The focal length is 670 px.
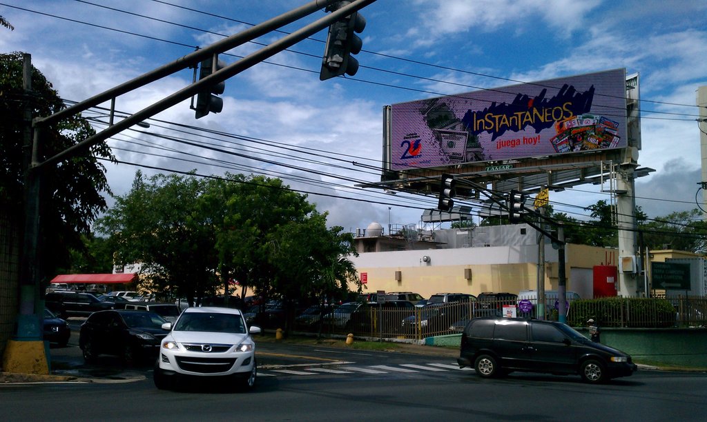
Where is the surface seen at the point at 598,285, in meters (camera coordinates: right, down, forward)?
(15.01, 4.54, 40.75)

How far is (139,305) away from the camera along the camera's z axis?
31.5 metres

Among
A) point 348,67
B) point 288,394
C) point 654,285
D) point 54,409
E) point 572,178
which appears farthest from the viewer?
point 572,178

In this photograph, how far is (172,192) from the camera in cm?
3647

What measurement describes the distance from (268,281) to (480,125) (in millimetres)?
15734

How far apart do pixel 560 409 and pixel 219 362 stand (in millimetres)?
6653

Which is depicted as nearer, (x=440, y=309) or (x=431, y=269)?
(x=440, y=309)

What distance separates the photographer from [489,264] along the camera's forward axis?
45.6m

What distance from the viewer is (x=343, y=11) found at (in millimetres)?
8688

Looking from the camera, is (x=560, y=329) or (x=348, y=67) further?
(x=560, y=329)

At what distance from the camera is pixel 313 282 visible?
3203 cm

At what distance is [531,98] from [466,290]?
15.0m

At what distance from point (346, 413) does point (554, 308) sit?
20242 millimetres

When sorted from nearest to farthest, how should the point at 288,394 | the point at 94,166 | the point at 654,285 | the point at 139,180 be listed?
the point at 288,394
the point at 94,166
the point at 654,285
the point at 139,180

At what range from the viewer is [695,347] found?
27594 mm

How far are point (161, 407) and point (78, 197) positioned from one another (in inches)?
354

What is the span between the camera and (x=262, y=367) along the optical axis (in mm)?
20188

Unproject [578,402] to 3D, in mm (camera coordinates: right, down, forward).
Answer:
(4565, 3892, 13539)

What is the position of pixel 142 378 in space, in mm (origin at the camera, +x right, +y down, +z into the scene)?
(-5335, 4235, 16859)

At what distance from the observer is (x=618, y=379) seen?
19.2 m

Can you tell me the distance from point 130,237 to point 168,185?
3.53 meters

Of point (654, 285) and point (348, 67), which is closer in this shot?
point (348, 67)

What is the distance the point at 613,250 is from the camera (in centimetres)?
4812
